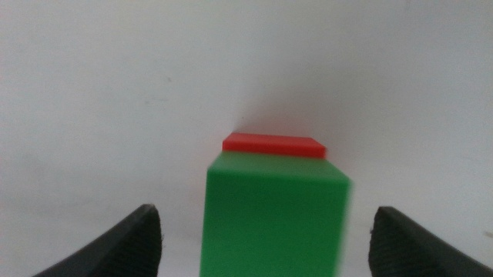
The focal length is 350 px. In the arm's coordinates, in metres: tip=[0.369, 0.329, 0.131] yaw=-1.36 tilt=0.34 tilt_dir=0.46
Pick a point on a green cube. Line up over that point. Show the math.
Green cube: at (273, 219)
Where the gripper would land: (268, 210)
Gap right in the image ≈ 0.002 m
Gap up in the image ≈ -0.004 m
Image right, in the arm's axes = (cos(yaw), sin(yaw)) = (cos(-1.36), sin(-1.36)) = (0.209, -0.978)
Image up, in the arm's axes = (-sin(yaw), cos(yaw)) = (0.978, 0.209)
Move = gap right * image right + gap up * image up = 0.002 * (0.209, -0.978) + (-0.004) * (0.978, 0.209) = (-0.003, -0.003) m
New position = tip + move = (0.369, 0.329) + (-0.003, -0.003) = (0.366, 0.326) m
Distance to move = sqrt((-0.003)^2 + (-0.003)^2) = 0.004 m
Lined up already (within 0.02 m)? 0.004 < 0.02, so yes
